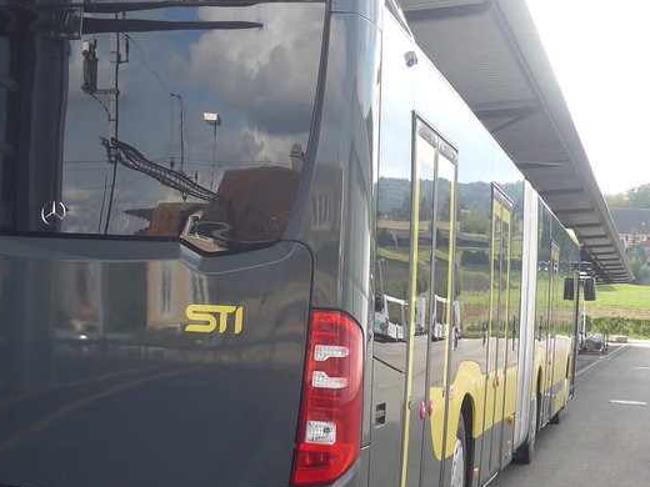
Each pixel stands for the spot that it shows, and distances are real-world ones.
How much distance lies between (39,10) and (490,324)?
15.8 feet

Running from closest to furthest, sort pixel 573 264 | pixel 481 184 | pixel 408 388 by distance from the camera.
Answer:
1. pixel 408 388
2. pixel 481 184
3. pixel 573 264

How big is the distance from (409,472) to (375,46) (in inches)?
79.9

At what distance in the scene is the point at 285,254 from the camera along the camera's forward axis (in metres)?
4.17

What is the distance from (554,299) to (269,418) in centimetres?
1127

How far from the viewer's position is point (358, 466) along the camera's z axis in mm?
4311

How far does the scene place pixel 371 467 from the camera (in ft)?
14.8

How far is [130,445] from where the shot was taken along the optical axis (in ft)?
13.9

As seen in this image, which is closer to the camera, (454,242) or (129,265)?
(129,265)

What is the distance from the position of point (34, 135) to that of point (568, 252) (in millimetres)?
14328

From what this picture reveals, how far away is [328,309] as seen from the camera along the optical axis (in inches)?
165

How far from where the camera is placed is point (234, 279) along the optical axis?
13.7 feet

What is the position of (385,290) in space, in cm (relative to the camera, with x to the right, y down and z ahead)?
(24, 19, 476)

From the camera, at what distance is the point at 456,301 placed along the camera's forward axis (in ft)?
21.8

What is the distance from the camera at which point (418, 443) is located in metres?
5.57

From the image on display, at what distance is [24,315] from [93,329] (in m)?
0.29

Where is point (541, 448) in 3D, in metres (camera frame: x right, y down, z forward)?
(2.59, 2.48, 14.16)

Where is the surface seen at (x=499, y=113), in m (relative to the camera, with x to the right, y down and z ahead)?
(2.96, -2.24, 20.24)

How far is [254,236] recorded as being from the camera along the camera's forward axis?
4193 mm

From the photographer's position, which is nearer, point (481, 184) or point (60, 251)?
point (60, 251)

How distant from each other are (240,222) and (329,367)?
620mm

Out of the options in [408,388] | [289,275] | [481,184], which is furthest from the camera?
[481,184]
